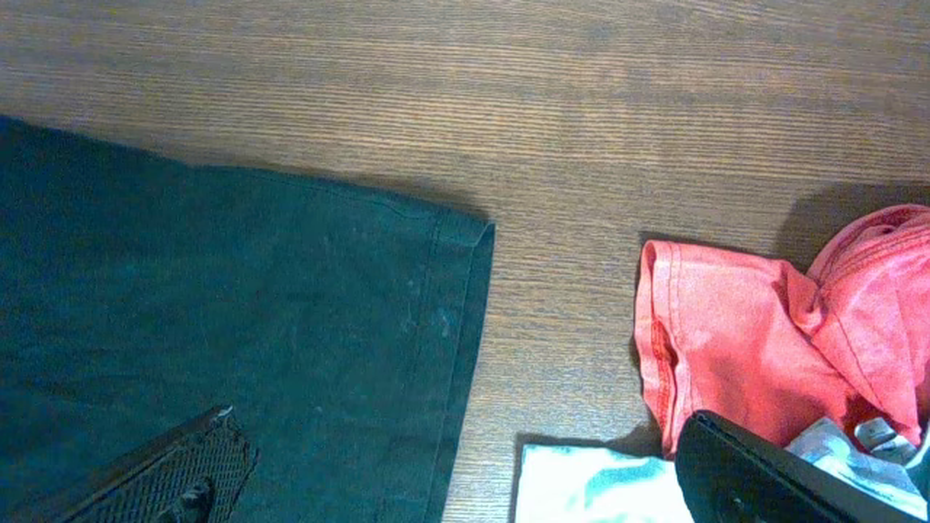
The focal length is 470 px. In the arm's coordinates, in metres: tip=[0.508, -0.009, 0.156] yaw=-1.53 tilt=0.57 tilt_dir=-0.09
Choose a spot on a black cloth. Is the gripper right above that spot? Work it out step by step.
Black cloth: at (266, 291)
Going straight down, the gripper lands at: (437, 366)
Offset right in the picture: about -0.090 m
Offset up in the picture: about 0.039 m
Picture right, in the arm's axes = (cos(yaw), sin(yaw)) = (cos(-1.53), sin(-1.53)) = (0.041, -0.999)
Picture up, in the arm's axes = (-sin(yaw), cos(yaw)) = (0.999, 0.041)
Move = offset right * picture right + offset up * picture up = -0.090 * (0.041, -0.999) + 0.039 * (0.999, 0.041) = (0.035, 0.092) m
New position = tip + move = (0.508, -0.009) + (0.035, 0.092) = (0.543, 0.083) m
Length of the move = sqrt(0.035^2 + 0.092^2) = 0.098 m
Lined up (within 0.02 m)? 0.098 >= 0.02, so no
